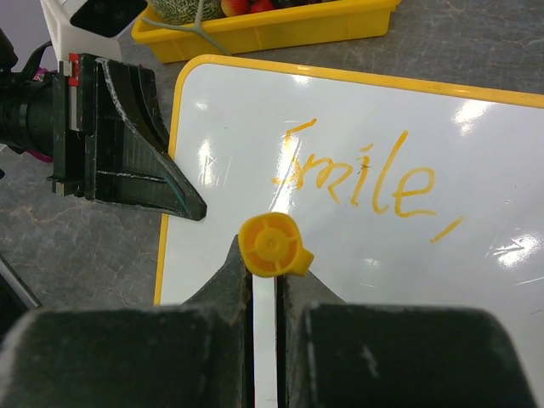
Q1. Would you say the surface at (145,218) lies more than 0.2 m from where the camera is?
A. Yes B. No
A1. A. Yes

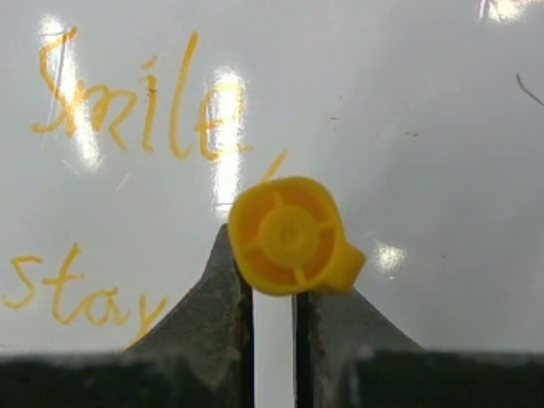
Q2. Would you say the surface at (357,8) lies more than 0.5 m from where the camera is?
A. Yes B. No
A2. B. No

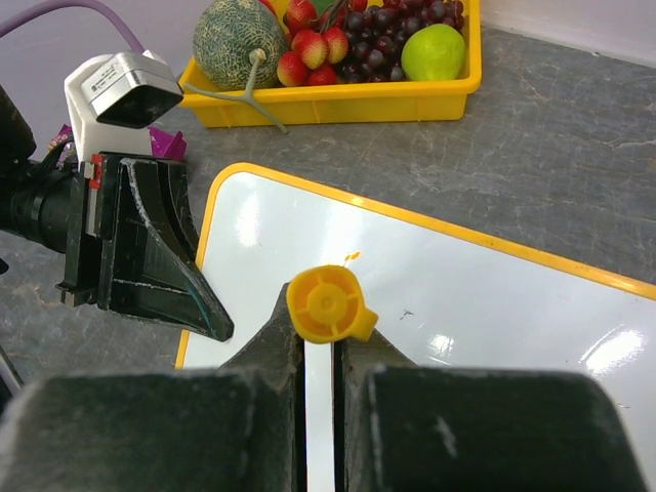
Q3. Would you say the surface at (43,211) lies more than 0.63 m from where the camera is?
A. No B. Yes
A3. A. No

